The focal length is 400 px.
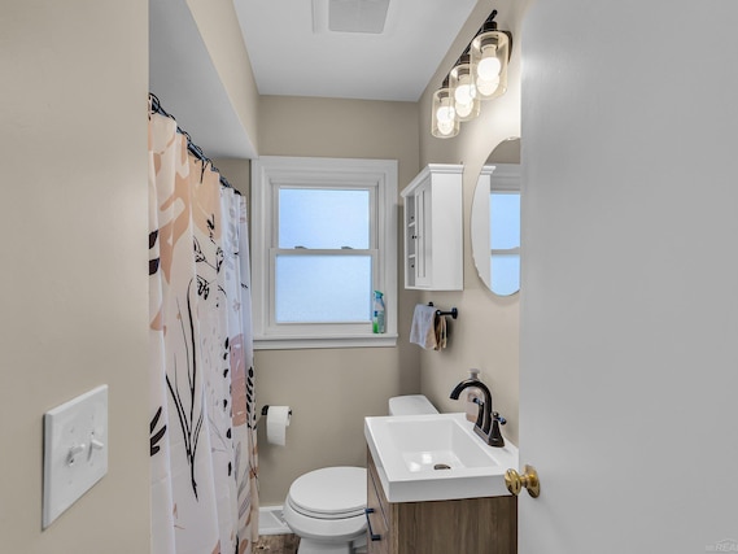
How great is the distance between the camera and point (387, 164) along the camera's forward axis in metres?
2.44

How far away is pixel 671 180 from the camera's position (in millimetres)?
496

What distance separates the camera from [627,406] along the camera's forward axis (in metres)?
0.57

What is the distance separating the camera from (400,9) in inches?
64.2

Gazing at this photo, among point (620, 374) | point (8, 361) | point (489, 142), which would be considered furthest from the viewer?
point (489, 142)

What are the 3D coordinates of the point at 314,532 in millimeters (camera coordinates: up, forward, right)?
(-1068, 1668, -228)

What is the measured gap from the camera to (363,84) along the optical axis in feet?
7.40

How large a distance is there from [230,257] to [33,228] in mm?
1223

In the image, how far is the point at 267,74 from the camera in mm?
2137

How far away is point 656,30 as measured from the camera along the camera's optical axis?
519 millimetres

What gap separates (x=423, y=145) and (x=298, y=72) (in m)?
0.81

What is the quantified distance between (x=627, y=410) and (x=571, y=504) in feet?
0.76

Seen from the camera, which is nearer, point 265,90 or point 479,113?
point 479,113

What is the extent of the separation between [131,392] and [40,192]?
36 cm

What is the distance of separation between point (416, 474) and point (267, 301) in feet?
5.06

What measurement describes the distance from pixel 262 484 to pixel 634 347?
2.34 m

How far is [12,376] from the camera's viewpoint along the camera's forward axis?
1.32 feet

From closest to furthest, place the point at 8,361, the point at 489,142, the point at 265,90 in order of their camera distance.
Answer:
the point at 8,361, the point at 489,142, the point at 265,90

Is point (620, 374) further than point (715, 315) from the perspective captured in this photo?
Yes

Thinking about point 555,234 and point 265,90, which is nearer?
point 555,234

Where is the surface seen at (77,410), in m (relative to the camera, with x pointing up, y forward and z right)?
(-0.17, 0.51, -0.37)

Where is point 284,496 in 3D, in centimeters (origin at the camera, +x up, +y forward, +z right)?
(-128, 233, -49)

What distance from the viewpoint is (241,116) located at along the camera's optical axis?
5.89 ft
